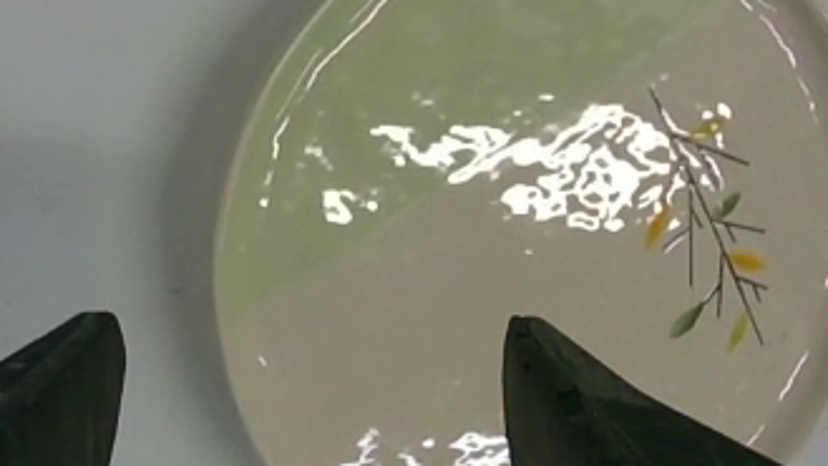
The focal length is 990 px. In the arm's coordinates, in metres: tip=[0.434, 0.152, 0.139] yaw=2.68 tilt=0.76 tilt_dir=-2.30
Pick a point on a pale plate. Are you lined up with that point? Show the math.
Pale plate: pixel (572, 69)
Going straight down, the gripper lands at: (219, 227)
Error right in the image ≈ 0.100 m
Error up in the image ≈ 0.040 m
Image right, in the arm's axes = (cos(yaw), sin(yaw)) = (cos(2.68), sin(2.68)) = (-0.895, 0.445)
Image up, in the arm's axes = (-sin(yaw), cos(yaw)) = (-0.445, -0.895)
Move = error right · image right + error up · image up = 0.100 · (-0.895, 0.445) + 0.040 · (-0.445, -0.895) = (-0.107, 0.009) m
Target = tip + move = (0.434, 0.152) + (-0.107, 0.009) = (0.327, 0.161) m
Distance to move = √((-0.107)² + 0.009²) = 0.107 m
Lined up (within 0.02 m)? 0.107 ≥ 0.02, so no
